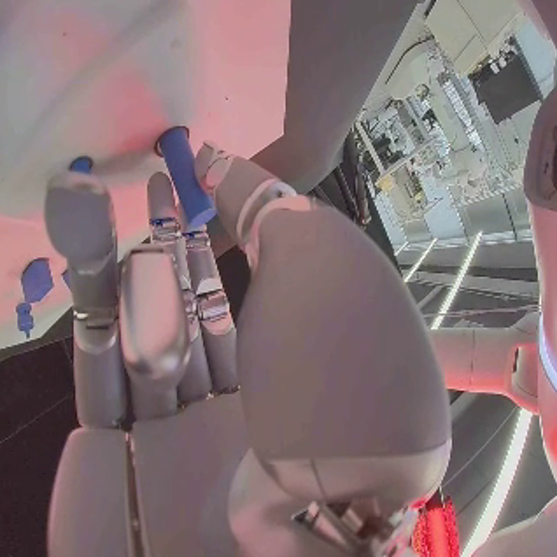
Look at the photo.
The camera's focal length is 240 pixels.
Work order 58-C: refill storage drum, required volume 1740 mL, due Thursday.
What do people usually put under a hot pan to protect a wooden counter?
A trivet or heatproof mat
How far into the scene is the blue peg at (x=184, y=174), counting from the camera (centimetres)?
10.7
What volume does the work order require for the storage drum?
1740 mL
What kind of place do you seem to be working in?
It looks like an indoor lab or workshop with equipment in the background.
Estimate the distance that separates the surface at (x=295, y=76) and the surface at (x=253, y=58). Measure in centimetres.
5.0
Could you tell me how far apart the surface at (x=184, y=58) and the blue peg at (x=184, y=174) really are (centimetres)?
4.5
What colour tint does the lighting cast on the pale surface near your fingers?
Pink
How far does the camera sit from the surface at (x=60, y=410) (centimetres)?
58.9
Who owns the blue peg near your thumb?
I can't tell from the photo who owns it.
